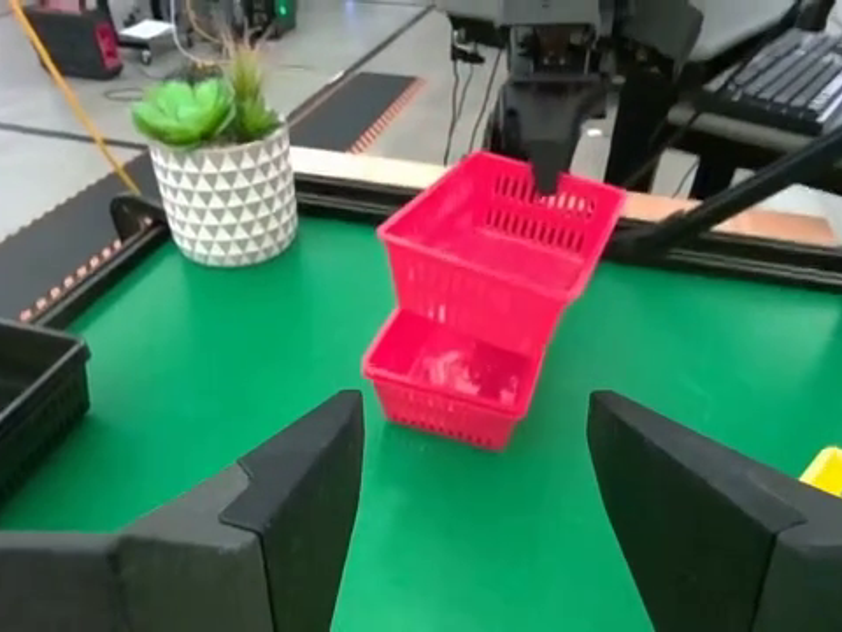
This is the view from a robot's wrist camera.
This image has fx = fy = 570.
**Question:** fingers to the red basket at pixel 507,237 how far
(in centimeters)
**Answer:** 32.5cm

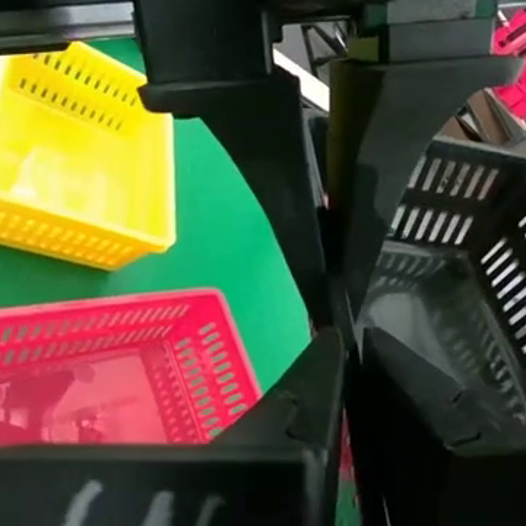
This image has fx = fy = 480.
**Question:** fingers to the red-pink basket at pixel 92,364 how far
(in centimeters)
**Answer:** 21.5cm

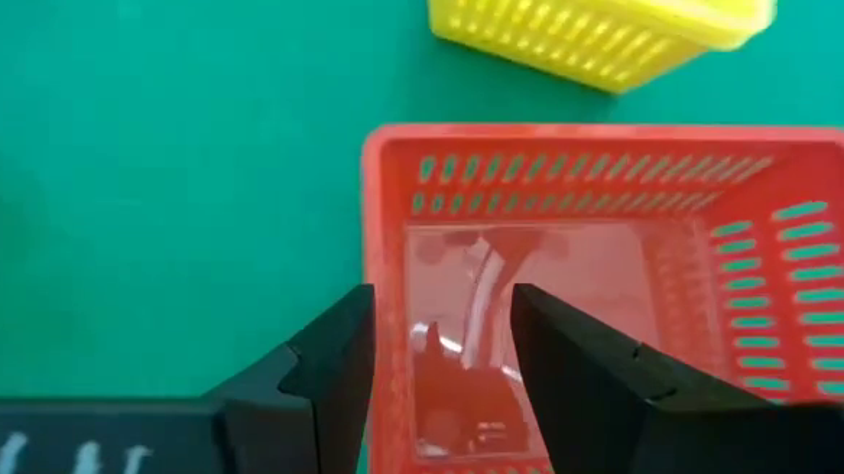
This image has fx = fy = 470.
**Question:** fingers to the askew red basket at pixel 613,278 how far
(in centimeters)
**Answer:** 10.1cm

